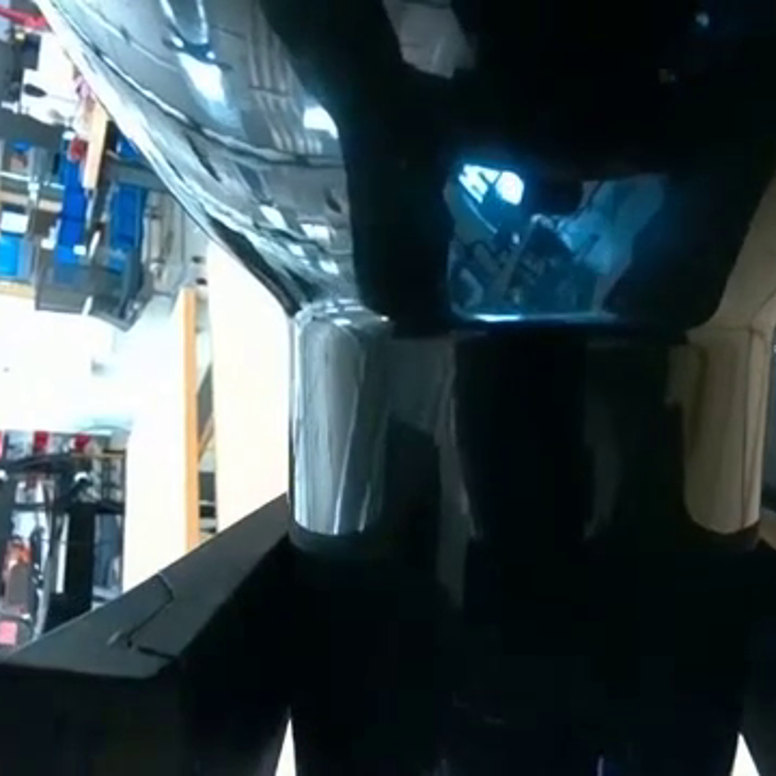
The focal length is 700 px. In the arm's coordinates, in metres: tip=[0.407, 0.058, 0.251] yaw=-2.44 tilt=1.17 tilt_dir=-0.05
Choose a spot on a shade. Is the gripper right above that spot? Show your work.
Shade: pixel (522, 537)
Going straight down, the gripper lands: right of the image
Gap right in the image: about 0.031 m (measured parallel to the ground, though from here the point appears left of the landing spot)
Gap up in the image: about -0.008 m
Image right, in the arm's axes = (cos(yaw), sin(yaw)) = (cos(-2.44), sin(-2.44)) = (-0.764, -0.645)
Image up, in the arm's axes = (-sin(yaw), cos(yaw)) = (0.645, -0.764)
Move = gap right * image right + gap up * image up = 0.031 * (-0.764, -0.645) + (-0.008) * (0.645, -0.764) = (-0.029, -0.014) m
New position = tip + move = (0.407, 0.058) + (-0.029, -0.014) = (0.378, 0.044) m
Length of the move = sqrt((-0.029)^2 + (-0.014)^2) = 0.032 m
Lined up (within 0.02 m)? 0.032 >= 0.02, so no
